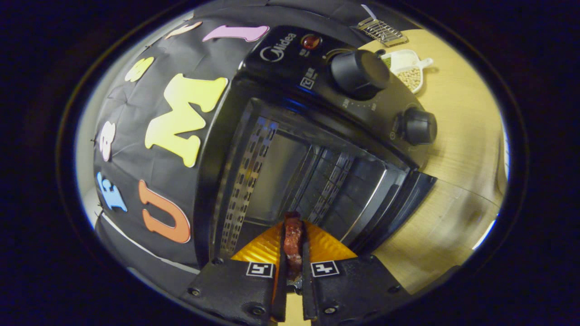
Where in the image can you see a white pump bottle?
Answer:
no white pump bottle in view
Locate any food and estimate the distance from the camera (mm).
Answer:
column 293, row 240, 95mm
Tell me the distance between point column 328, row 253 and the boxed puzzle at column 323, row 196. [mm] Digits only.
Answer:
not in this picture
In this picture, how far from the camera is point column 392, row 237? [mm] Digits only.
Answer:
124
